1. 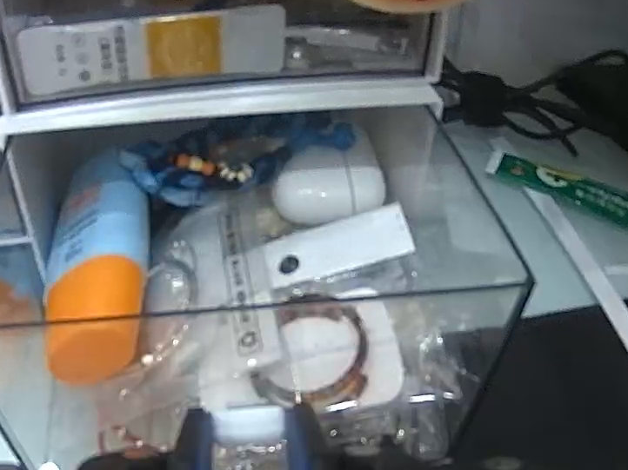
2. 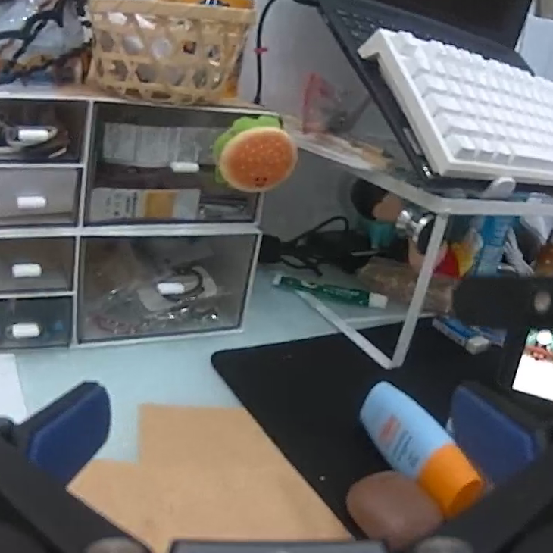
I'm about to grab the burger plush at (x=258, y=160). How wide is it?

0.060 metres

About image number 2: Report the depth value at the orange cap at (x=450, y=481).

0.278 metres

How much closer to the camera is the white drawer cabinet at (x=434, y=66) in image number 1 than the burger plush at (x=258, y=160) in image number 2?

0.183 metres

